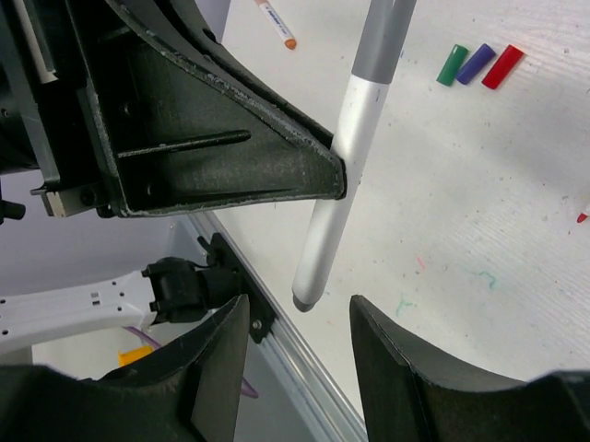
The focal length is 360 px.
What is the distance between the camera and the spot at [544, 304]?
about 26 cm
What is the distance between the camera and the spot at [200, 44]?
about 13 cm
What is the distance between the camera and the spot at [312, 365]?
about 46 cm
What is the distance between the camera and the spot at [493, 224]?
about 28 cm
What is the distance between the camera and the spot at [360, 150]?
about 12 cm
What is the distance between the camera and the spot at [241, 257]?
about 59 cm
